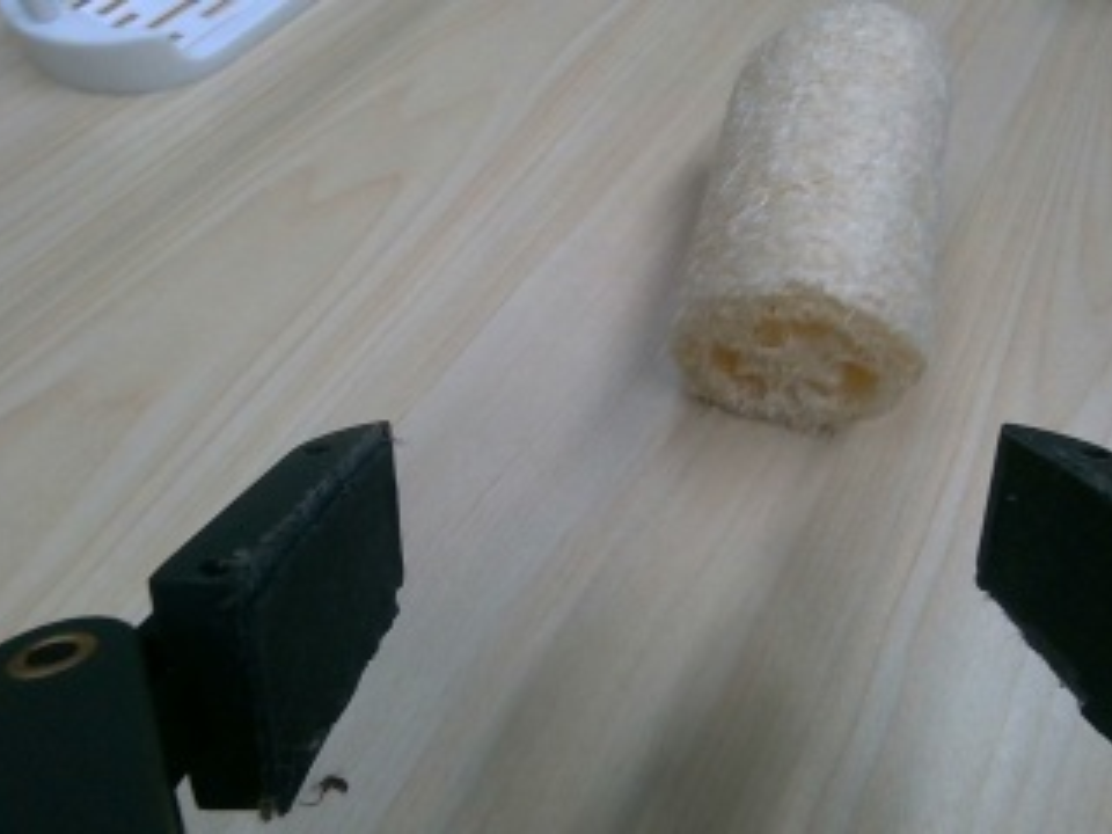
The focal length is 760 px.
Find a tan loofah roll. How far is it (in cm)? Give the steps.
Position in the image: (800, 338)
Endpoints: (711, 191), (933, 233)
Size in pixels = sqrt((933 - 711)^2 + (233 - 191)^2) = 226 px
Actual size: about 4.2 cm
Depth = focal length * actual size / size in pixels = 760 * 4.2 / 226 = 14.1 cm
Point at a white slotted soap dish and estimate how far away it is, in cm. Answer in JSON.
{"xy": [112, 43], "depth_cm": 19.9}
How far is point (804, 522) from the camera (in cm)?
15.1
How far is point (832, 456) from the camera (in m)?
0.16
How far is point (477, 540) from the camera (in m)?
0.15
